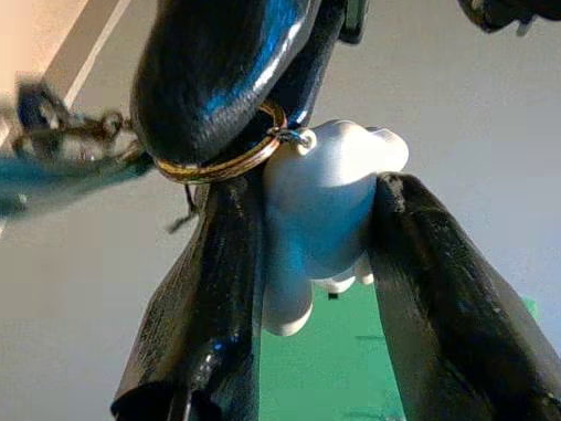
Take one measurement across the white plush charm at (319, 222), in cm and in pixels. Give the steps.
Physical span ≈ 4.5 cm
Endpoints: (286, 334), (349, 121)
Apparent span = √((349 − 286)² + (334 − 121)²) = 222 px
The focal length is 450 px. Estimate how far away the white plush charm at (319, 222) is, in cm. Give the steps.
Depth = focal length × physical span / apparent span = 450 × 4.5 / 222 = 9.1 cm
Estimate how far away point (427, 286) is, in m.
0.065
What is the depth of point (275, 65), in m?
0.073
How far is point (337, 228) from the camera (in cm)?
8.5
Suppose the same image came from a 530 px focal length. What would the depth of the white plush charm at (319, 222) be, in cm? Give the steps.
Depth = focal length × physical span / apparent span = 530 × 4.5 / 222 = 10.7 cm
